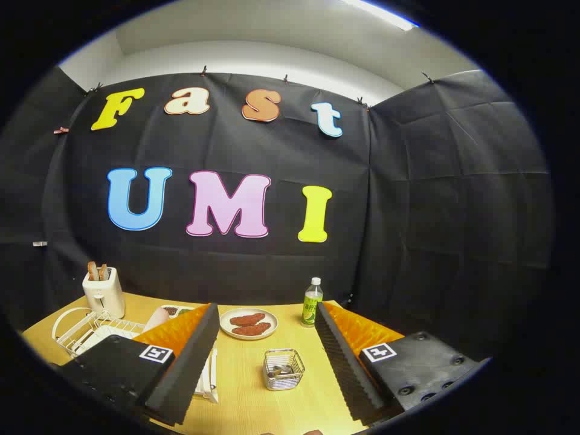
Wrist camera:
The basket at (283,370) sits 32.0 cm from the camera.
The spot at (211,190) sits 75.6 cm from the camera.
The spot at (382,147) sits 99.2 cm from the camera.
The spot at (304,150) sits 91.7 cm from the camera.
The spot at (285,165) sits 88.0 cm from the camera.
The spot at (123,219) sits 61.3 cm from the camera.
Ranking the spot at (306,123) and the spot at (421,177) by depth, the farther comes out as the spot at (306,123).
